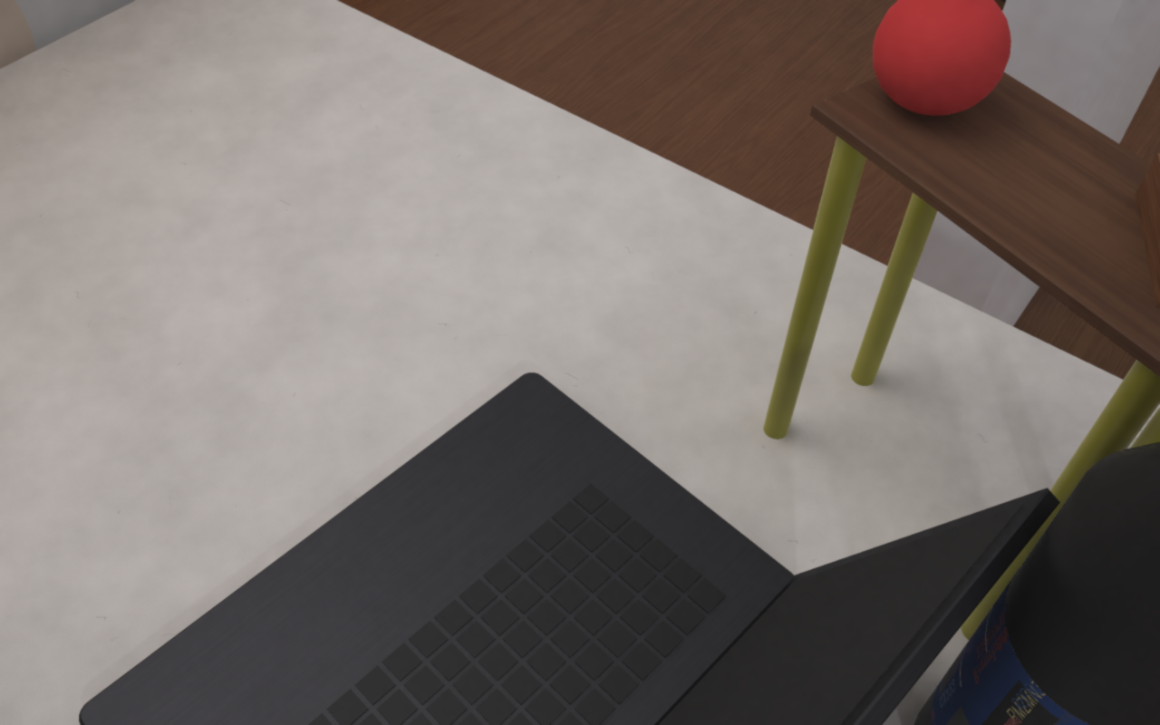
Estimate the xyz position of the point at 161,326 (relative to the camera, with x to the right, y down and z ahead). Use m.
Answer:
(-0.305, -0.026, 0.753)

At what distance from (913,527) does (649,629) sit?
188mm

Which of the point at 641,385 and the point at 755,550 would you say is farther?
the point at 641,385

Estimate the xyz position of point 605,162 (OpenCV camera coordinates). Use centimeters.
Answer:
(2.2, -17.1, 88.0)

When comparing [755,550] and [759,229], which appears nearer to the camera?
[755,550]

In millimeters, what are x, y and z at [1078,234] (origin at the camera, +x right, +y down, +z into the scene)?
(220, -57, 454)

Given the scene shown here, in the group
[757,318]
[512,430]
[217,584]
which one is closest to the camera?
[217,584]

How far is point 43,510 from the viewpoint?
25.66 inches

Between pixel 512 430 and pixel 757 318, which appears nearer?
pixel 512 430

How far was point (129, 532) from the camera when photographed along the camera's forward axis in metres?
0.643

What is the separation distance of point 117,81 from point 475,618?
2.124 ft

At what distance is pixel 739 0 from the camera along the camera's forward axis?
2.507 meters

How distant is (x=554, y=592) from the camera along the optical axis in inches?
23.91

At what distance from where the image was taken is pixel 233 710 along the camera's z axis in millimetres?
559

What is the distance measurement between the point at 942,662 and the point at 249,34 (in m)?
0.824

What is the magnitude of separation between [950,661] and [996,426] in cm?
18.3

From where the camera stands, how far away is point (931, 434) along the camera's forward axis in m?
0.700

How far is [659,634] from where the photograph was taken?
1.935 feet

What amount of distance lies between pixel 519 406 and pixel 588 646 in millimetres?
177

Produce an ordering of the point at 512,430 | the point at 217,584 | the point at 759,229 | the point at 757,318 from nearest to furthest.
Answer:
the point at 217,584
the point at 512,430
the point at 757,318
the point at 759,229

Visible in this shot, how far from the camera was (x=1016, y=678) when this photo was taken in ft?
1.437

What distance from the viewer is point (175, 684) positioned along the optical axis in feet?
1.863

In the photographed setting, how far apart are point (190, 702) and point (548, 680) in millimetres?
195
